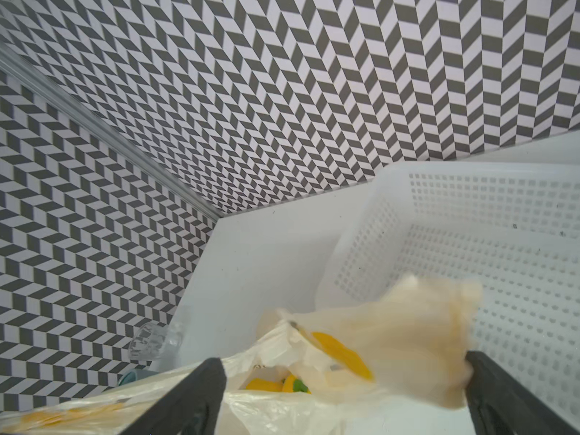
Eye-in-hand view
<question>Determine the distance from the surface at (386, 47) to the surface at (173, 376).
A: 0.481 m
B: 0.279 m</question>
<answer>A: 0.481 m</answer>
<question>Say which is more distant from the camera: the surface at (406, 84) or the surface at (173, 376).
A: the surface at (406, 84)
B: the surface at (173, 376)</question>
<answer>A: the surface at (406, 84)</answer>
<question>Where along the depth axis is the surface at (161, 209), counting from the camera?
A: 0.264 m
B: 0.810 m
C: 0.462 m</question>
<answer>B: 0.810 m</answer>
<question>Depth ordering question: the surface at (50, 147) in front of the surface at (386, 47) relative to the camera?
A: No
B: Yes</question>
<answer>A: No</answer>
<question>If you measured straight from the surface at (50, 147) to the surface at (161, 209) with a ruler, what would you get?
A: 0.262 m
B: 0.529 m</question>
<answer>A: 0.262 m</answer>
